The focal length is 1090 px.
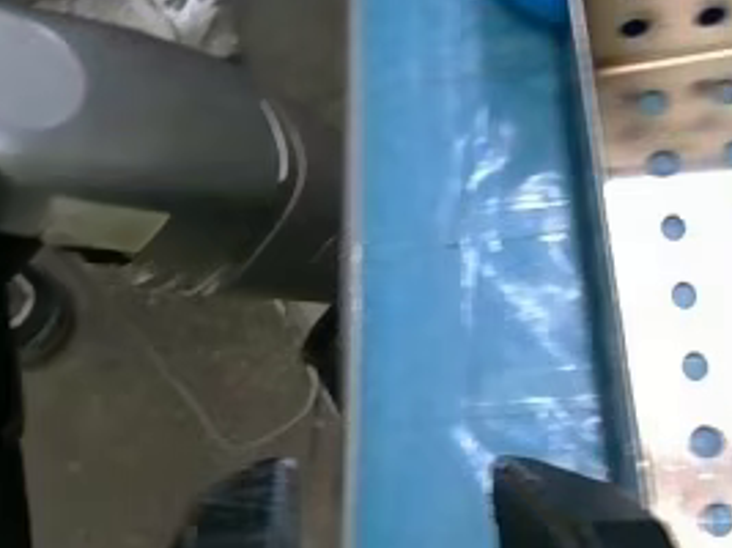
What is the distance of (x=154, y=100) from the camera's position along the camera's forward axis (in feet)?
1.44

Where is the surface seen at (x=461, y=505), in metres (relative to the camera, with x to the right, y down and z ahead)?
(0.018, 0.045, 0.207)

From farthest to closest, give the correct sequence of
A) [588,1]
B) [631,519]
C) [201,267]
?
[201,267]
[588,1]
[631,519]

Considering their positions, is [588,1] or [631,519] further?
[588,1]

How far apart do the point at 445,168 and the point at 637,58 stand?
0.152 ft

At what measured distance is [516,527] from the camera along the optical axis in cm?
9.1

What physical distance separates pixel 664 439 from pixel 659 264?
0.04 m

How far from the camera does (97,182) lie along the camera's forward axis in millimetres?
409

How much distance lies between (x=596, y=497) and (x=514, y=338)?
0.13m

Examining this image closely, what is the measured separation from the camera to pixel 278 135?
0.49m

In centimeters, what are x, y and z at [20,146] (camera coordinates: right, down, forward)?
(-12.6, -4.6, 38.8)

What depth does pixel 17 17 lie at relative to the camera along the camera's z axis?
39.4 centimetres

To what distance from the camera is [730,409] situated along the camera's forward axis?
0.21 metres

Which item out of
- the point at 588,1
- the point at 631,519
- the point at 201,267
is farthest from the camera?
the point at 201,267

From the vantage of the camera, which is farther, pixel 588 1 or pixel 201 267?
pixel 201 267

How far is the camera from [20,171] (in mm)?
386

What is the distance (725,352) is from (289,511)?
0.14 meters

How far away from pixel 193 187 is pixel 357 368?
0.24 metres

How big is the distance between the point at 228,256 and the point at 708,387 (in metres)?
0.29

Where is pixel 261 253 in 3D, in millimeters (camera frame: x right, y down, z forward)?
(-48, -8, 484)

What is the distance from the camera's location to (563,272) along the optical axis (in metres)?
0.23

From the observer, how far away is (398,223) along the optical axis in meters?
0.24
